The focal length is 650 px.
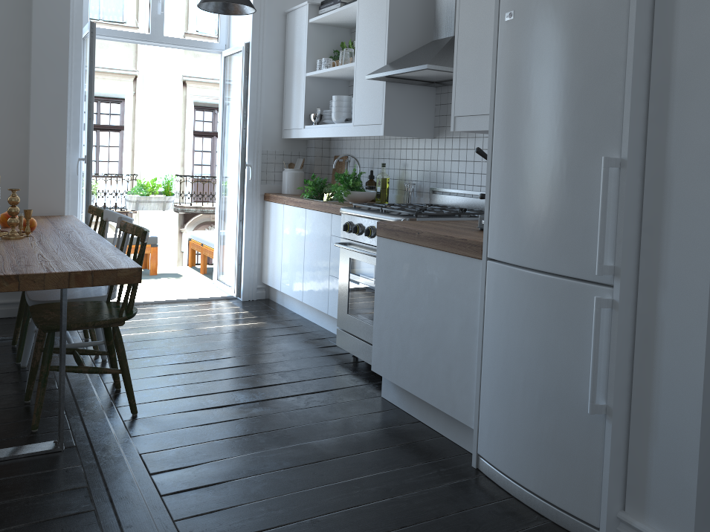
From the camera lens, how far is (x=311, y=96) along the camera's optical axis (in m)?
4.93

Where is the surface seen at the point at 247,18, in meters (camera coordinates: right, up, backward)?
(-0.86, 1.98, -5.09)

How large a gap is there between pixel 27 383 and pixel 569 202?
2.60 metres

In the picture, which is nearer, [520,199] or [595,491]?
[595,491]

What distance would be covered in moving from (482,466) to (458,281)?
70 cm

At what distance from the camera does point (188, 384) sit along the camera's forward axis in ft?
11.2

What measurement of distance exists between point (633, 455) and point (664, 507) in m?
0.15

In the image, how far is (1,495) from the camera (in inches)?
90.4

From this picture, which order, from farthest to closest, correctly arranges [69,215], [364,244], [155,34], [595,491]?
[155,34] > [69,215] > [364,244] > [595,491]

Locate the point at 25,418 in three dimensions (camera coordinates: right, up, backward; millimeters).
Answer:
(-1415, -650, -2915)

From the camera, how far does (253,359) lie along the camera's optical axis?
3.87 meters

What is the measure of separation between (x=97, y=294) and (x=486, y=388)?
198 centimetres

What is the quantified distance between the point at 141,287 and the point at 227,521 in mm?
3613

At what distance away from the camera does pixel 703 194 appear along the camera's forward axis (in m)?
1.81

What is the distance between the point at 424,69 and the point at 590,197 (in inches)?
61.8

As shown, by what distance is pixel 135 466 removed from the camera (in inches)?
99.4

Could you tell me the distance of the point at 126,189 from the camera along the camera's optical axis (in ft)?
41.7

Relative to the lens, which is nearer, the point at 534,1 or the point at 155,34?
the point at 534,1

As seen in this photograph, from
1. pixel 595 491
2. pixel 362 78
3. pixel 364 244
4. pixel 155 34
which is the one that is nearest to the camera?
pixel 595 491

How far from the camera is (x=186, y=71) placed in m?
12.9

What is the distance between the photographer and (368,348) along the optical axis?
3.67 m

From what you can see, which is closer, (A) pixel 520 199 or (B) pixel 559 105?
(B) pixel 559 105

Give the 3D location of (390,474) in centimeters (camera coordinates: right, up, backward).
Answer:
(13, -77, -256)
